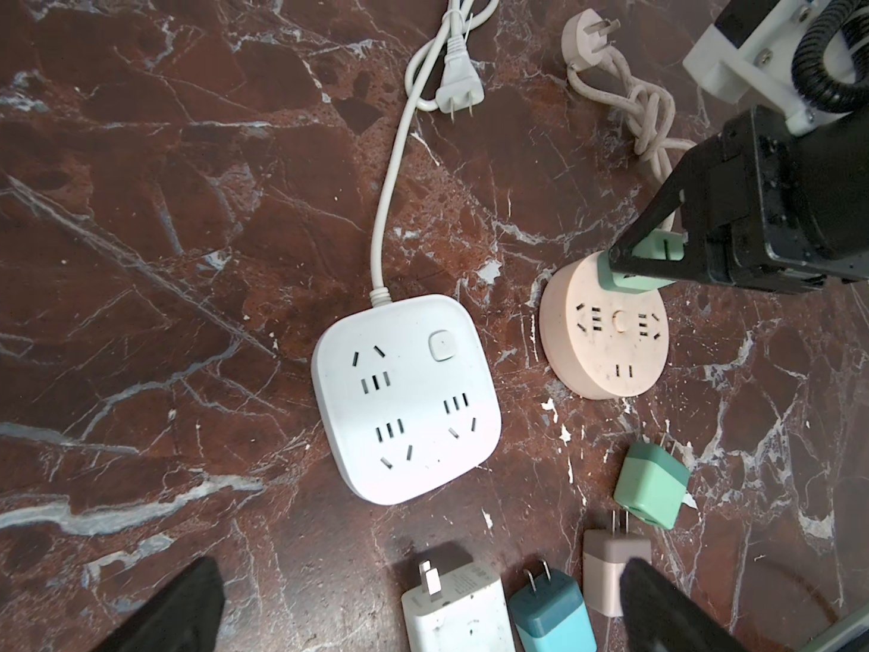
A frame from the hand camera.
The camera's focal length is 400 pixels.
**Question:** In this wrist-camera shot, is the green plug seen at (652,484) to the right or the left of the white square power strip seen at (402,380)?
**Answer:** right

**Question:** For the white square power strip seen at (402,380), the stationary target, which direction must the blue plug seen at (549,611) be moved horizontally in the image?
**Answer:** left

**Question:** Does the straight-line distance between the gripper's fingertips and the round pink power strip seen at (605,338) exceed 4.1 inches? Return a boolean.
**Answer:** true

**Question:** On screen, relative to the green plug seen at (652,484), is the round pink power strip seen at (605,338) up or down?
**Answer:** up

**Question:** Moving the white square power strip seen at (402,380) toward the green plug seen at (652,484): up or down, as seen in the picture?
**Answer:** down

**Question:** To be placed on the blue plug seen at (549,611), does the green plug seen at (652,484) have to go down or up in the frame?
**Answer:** down

